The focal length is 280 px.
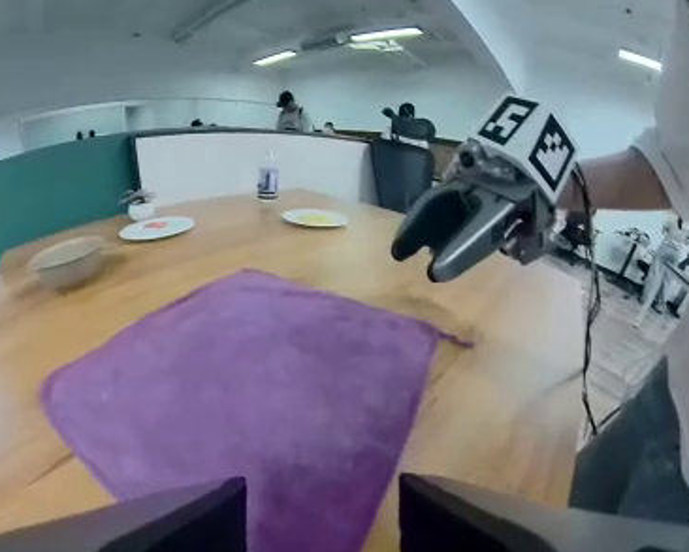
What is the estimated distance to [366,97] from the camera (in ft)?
17.613

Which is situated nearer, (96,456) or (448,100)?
(96,456)

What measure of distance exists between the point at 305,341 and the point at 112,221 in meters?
0.704

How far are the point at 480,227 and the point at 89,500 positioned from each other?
0.358m

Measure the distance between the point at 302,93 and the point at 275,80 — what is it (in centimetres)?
69.7

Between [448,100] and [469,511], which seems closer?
[469,511]

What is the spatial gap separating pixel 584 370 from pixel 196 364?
426mm

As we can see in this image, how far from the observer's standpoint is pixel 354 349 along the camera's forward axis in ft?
0.856

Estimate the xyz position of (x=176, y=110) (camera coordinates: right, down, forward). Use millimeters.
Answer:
(-3004, -3234, 4605)

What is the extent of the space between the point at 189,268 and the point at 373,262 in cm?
29.0

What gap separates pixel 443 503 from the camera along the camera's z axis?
0.060 m

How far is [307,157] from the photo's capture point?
3.822ft

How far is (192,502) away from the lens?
2.15 inches

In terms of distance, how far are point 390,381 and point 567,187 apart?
0.827ft

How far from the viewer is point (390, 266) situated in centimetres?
47.1

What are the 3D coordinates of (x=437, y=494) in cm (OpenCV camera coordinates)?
(2.9, 6.2, 6.5)

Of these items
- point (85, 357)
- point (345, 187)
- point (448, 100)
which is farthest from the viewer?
point (448, 100)

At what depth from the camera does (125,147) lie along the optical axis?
2.164 feet

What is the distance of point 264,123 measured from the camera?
595.8 cm

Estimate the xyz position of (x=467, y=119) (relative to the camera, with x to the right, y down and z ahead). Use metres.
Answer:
(2.032, -2.654, 4.467)

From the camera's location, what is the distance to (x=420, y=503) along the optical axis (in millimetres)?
66

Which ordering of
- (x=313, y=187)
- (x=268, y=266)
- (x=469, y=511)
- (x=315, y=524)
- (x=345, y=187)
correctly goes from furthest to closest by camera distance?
1. (x=345, y=187)
2. (x=313, y=187)
3. (x=268, y=266)
4. (x=315, y=524)
5. (x=469, y=511)

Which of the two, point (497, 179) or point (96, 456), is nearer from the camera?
point (96, 456)
